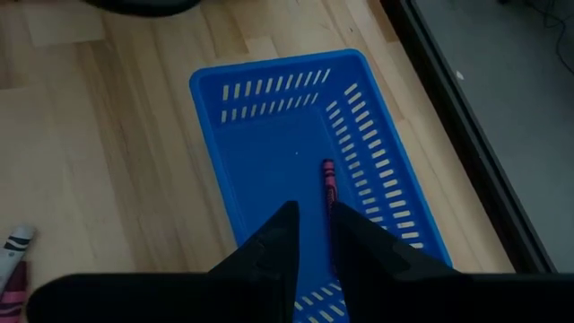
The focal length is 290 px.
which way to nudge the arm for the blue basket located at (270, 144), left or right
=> left
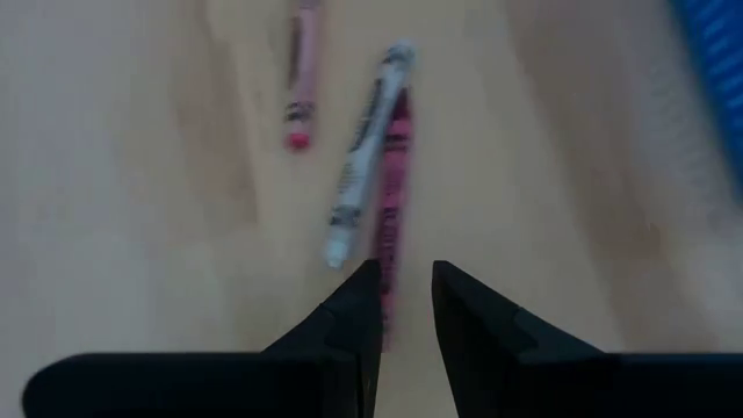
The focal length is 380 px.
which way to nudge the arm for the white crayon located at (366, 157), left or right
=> left
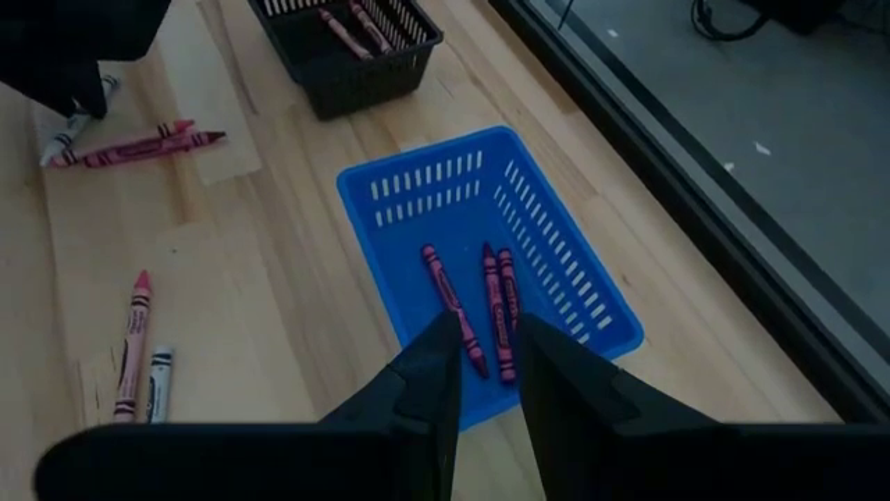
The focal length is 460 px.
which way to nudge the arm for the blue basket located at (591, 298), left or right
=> right
